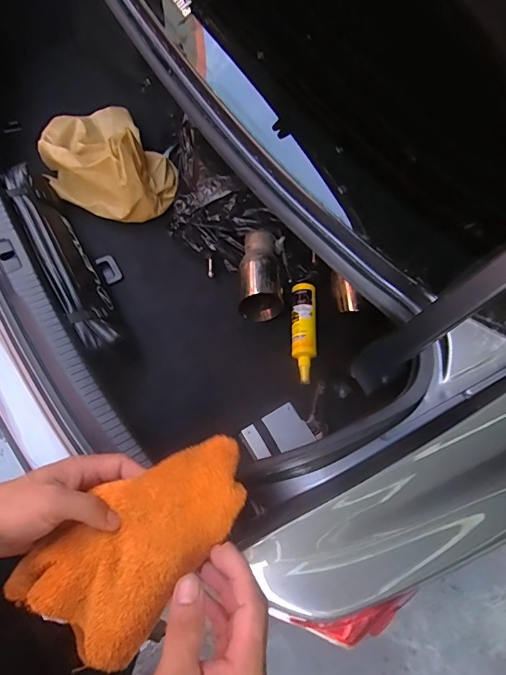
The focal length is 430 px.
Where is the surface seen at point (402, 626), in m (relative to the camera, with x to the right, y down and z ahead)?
(0.419, 0.808, 1.213)

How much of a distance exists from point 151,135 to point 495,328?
0.985 metres

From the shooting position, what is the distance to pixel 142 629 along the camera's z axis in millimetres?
335

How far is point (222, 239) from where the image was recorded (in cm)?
100.6

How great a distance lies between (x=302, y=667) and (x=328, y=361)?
0.793 meters

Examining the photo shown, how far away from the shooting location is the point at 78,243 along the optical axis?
92.0cm

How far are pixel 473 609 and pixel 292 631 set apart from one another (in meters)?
0.538

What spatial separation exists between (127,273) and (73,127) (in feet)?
1.221

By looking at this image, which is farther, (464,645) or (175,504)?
(464,645)

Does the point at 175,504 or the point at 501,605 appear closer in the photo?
the point at 175,504

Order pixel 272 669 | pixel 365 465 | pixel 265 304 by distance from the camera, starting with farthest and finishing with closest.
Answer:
pixel 272 669
pixel 265 304
pixel 365 465

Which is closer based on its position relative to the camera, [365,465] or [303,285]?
[365,465]

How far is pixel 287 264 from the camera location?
105.9 cm

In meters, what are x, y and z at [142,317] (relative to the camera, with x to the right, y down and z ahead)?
(-0.234, -0.043, 0.919)

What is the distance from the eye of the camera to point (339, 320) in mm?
958

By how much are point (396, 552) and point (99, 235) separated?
2.890 feet

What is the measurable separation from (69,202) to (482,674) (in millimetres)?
1626

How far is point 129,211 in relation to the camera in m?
0.981

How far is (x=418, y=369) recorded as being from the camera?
1.406ft

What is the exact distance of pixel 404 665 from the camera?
1168 millimetres

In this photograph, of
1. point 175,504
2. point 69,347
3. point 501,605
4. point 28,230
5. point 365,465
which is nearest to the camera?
point 175,504

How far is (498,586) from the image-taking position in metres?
1.271

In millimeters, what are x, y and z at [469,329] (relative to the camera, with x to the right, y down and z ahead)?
(215, -8, 431)
